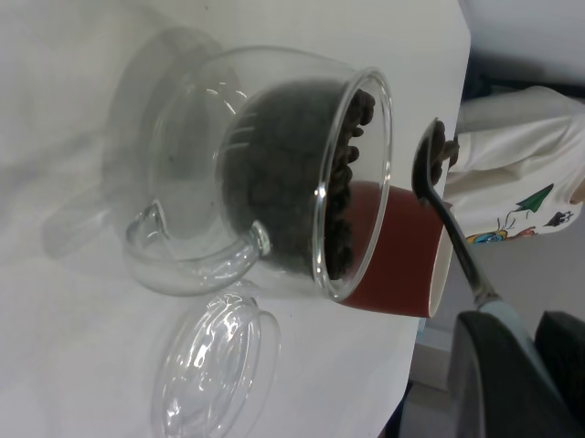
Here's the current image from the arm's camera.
Distance, the coffee cup at pixel [266, 164] to the point at [51, 232]? around 7.4 cm
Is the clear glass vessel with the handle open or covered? It is open, with no lid on its top.
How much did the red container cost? Can't tell from the photo.
Need the farther of the point at [559, 286] and the point at [239, 265] from the camera. the point at [559, 286]
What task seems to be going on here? Small dark pieces that look like coffee beans are being scooped with a spoon.
Depth to the coffee cup at pixel [266, 164], please. around 18.3 cm
